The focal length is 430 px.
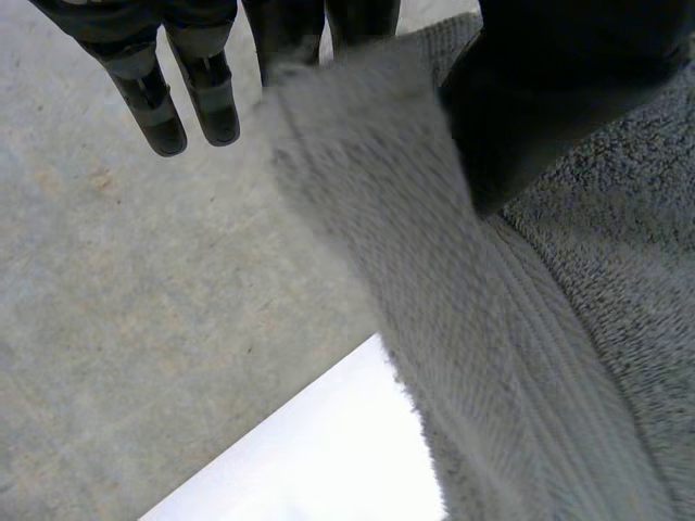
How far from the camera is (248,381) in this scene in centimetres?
63.3

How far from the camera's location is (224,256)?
62.6cm

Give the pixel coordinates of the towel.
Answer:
[489, 359]

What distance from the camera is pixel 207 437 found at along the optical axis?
0.607 m

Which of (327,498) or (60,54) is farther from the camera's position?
(60,54)

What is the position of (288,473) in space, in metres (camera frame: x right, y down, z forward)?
(-0.067, 0.234, 0.472)

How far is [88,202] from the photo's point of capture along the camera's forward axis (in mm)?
559

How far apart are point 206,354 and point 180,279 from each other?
0.373ft

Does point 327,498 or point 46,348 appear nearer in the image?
point 327,498

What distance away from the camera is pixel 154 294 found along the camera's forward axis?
587mm

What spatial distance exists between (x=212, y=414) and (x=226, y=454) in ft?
0.194

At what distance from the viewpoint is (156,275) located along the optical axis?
0.589 m

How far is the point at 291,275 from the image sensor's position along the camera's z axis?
2.186 feet

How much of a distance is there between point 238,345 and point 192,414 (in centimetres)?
11.2

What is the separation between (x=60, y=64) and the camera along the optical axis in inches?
21.68

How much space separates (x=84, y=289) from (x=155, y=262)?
93mm

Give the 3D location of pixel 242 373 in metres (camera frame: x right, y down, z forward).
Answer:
(-0.157, 0.163, 0.630)

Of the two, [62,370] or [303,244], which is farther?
[303,244]
